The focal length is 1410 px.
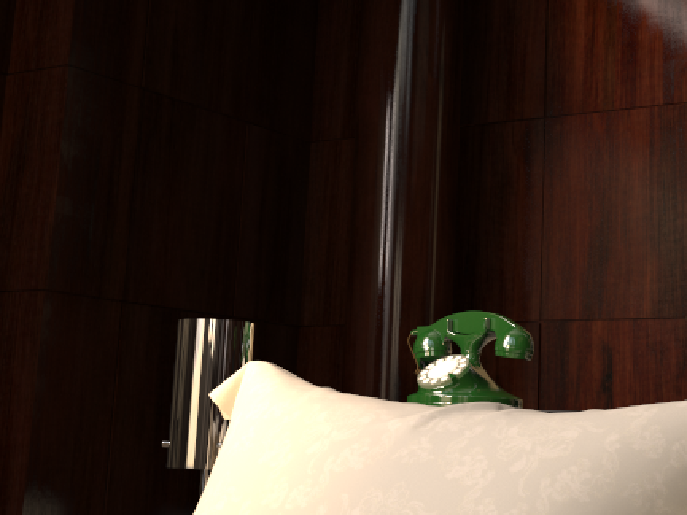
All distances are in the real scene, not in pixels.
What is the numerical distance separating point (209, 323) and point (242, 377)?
56cm

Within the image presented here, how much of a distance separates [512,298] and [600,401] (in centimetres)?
42

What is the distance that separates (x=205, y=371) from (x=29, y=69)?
2.41m

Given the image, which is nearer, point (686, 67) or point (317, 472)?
point (317, 472)

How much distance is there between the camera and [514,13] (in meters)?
4.28

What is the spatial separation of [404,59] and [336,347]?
99 centimetres

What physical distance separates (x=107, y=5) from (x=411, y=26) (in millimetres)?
859

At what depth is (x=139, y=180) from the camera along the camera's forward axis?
160 inches

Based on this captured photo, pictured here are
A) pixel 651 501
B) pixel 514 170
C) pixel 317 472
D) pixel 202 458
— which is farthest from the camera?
pixel 514 170

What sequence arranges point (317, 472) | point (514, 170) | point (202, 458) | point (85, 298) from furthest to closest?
point (514, 170)
point (85, 298)
point (202, 458)
point (317, 472)

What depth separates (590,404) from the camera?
156 inches

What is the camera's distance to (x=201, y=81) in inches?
168

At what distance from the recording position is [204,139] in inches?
169

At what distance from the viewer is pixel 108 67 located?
3.99 metres

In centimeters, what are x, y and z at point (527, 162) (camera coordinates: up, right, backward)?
(28, 55, -418)

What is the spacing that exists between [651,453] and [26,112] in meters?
3.28

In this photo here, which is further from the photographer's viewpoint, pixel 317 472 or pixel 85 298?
pixel 85 298

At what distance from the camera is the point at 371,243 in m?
4.02

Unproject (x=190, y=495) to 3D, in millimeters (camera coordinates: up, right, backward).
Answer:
(-677, -434, -4194)

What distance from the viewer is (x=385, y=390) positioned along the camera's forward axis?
3939mm

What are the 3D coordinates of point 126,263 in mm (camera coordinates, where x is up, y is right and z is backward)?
(-11, -600, -4021)

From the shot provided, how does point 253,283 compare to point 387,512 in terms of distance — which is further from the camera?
point 253,283

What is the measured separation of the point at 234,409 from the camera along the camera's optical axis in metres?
1.17
